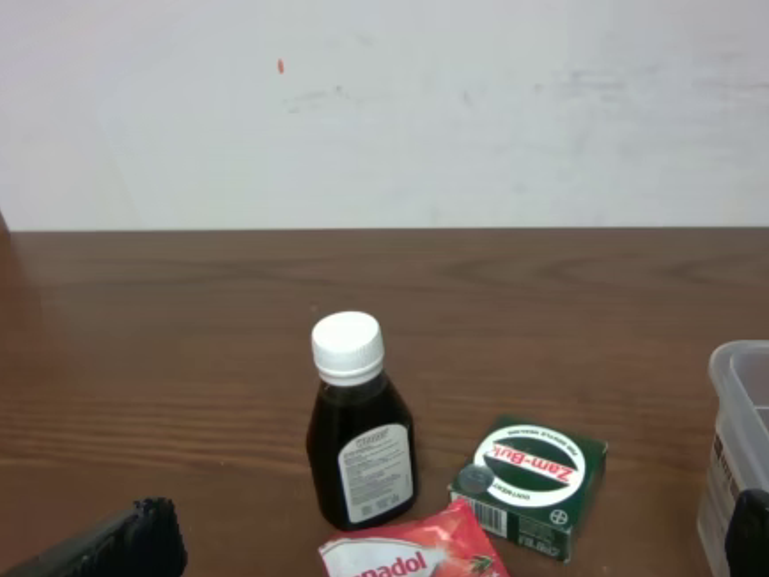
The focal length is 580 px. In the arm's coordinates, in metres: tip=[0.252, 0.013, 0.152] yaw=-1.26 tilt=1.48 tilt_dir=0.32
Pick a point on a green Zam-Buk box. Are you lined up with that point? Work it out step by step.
Green Zam-Buk box: pixel (528, 478)
Going straight down, the gripper lands: below the image
Error right in the image ≈ 0.041 m
Error up in the image ≈ 0.138 m
Image right, in the arm's axes = (cos(yaw), sin(yaw)) = (cos(-1.26), sin(-1.26)) = (0.306, -0.952)
Image up, in the arm's axes = (-sin(yaw), cos(yaw)) = (0.952, 0.306)
Move = error right × image right + error up × image up = 0.041 × (0.306, -0.952) + 0.138 × (0.952, 0.306) = (0.144, 0.003) m
Target = tip + move = (0.252, 0.013) + (0.144, 0.003) = (0.396, 0.016) m
Distance to move = √(0.144² + 0.003²) = 0.144 m
Lined up (within 0.02 m)? 0.144 ≥ 0.02, so no
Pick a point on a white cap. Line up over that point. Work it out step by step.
White cap: pixel (348, 333)
Going straight down, the gripper lands: below the image
Error right in the image ≈ -0.041 m
Error up in the image ≈ 0.144 m
Image right, in the arm's axes = (cos(yaw), sin(yaw)) = (cos(-1.26), sin(-1.26)) = (0.306, -0.952)
Image up, in the arm's axes = (-sin(yaw), cos(yaw)) = (0.952, 0.306)
Move = error right × image right + error up × image up = -0.041 × (0.306, -0.952) + 0.144 × (0.952, 0.306) = (0.125, 0.083) m
Target = tip + move = (0.252, 0.013) + (0.125, 0.083) = (0.377, 0.096) m
Distance to move = √(0.125² + 0.083²) = 0.150 m
Lined up already (within 0.02 m)? 0.150 ≥ 0.02, so no
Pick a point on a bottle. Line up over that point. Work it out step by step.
Bottle: pixel (358, 436)
Going straight down, the gripper lands: below the image
Error right in the image ≈ -0.038 m
Error up in the image ≈ 0.129 m
Image right, in the arm's axes = (cos(yaw), sin(yaw)) = (cos(-1.26), sin(-1.26)) = (0.306, -0.952)
Image up, in the arm's axes = (-sin(yaw), cos(yaw)) = (0.952, 0.306)
Move = error right × image right + error up × image up = -0.038 × (0.306, -0.952) + 0.129 × (0.952, 0.306) = (0.111, 0.076) m
Target = tip + move = (0.252, 0.013) + (0.111, 0.076) = (0.363, 0.089) m
Distance to move = √(0.111² + 0.076²) = 0.135 m
Lined up already (within 0.02 m)? 0.135 ≥ 0.02, so no
